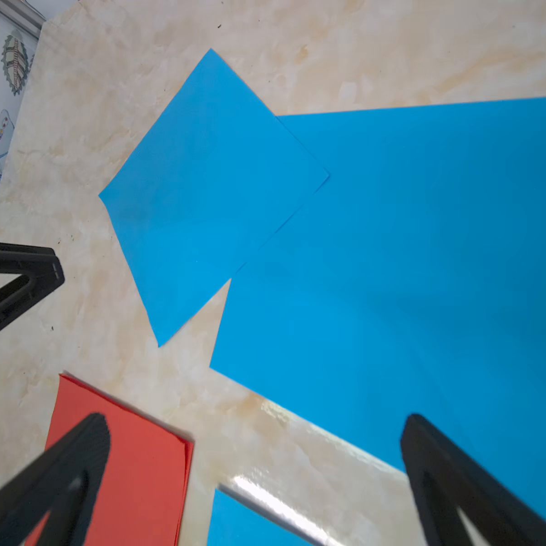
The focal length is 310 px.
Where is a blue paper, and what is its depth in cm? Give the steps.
Location: (408, 302)
Endpoints: (376, 456), (443, 106)
Size in pixels = √((443 − 376)² + (456 − 106)²) = 356 px
True size ≈ 18.7 cm
Distance from the camera = focal length × true size ÷ size in pixels = 310 × 18.7 ÷ 356 = 16.3 cm
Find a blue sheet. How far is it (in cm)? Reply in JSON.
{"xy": [239, 528], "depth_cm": 19.4}
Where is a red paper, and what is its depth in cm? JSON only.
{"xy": [142, 493], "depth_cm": 23.9}
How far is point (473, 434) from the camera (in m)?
0.14
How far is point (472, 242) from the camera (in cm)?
15.7
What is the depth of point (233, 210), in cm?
24.5
